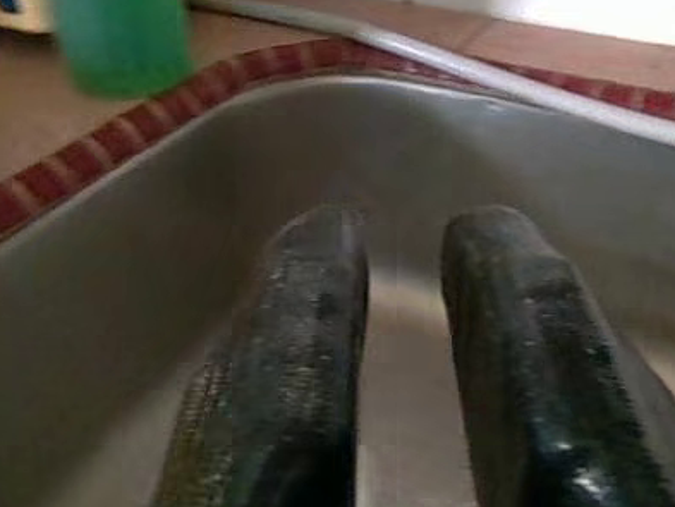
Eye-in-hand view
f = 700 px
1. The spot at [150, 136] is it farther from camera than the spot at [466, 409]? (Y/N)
Y
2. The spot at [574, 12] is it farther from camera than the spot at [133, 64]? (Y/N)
Y
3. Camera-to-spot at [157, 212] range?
roughly 31.0 cm
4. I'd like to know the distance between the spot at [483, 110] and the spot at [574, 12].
roughly 9.3 cm
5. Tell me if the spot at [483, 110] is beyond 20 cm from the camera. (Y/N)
Y
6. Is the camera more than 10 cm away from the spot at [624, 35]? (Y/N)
Y
